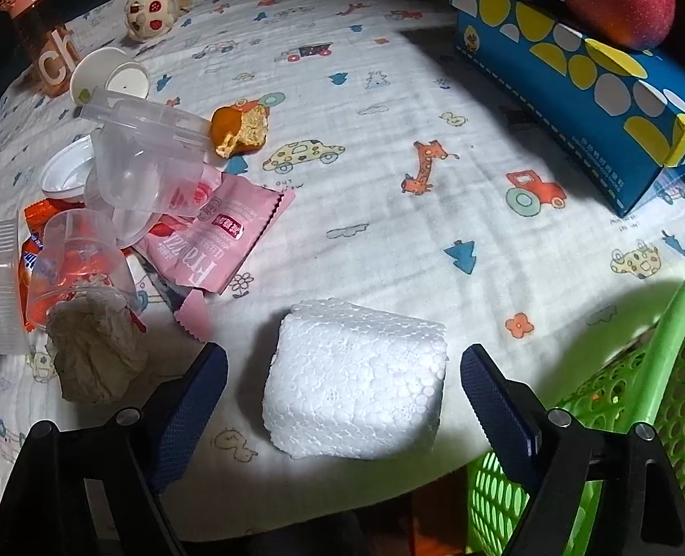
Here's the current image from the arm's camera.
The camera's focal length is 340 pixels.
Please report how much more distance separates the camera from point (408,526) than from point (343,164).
13.8 cm

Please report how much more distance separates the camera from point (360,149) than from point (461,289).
4.9 cm

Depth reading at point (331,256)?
16.7 cm

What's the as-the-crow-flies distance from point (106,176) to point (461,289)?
19.1 cm

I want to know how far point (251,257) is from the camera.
17.1 cm

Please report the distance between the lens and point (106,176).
14.1 cm

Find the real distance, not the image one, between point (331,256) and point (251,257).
4.2 cm

